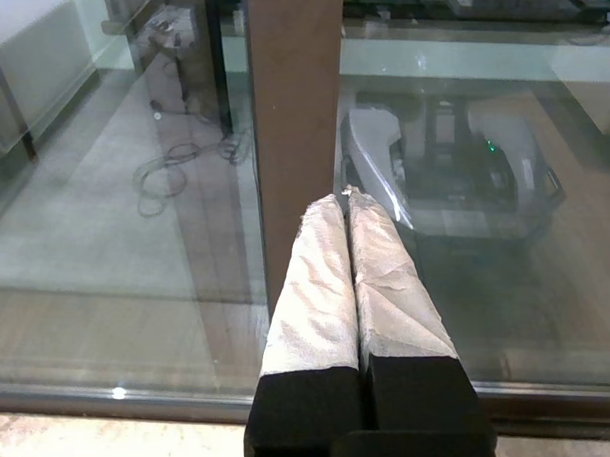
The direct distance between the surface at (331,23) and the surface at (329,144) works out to 11.4 cm.
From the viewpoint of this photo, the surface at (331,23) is 34.6 cm away.
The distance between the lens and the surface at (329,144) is 43.1 cm.
